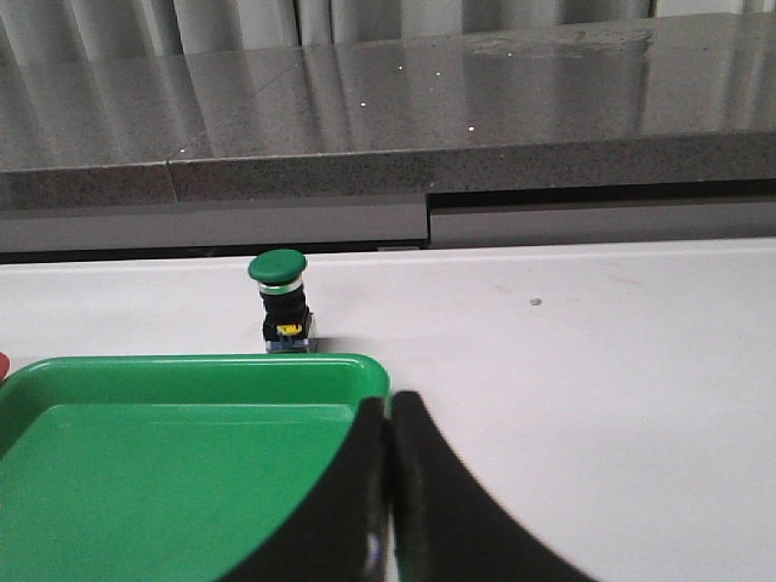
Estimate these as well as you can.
Query: Where does the green button at pixel (x=275, y=267) sit, left or right, with respect to the gripper?
Result: left
